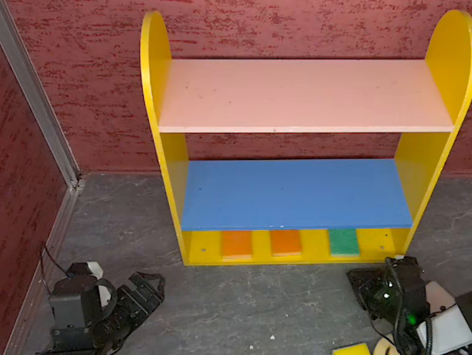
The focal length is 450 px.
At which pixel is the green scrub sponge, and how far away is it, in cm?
(343, 242), 107.6 cm
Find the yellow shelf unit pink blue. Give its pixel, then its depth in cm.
(230, 213), 93.6 cm
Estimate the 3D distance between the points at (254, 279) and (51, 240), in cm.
54.4
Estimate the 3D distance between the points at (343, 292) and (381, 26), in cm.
57.5
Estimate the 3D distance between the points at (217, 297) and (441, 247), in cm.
55.4
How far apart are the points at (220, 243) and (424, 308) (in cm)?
48.9
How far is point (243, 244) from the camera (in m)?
1.07
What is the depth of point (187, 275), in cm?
104.4
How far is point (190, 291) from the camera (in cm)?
101.7
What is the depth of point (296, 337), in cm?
94.3
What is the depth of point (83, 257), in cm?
106.4
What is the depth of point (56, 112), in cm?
112.5
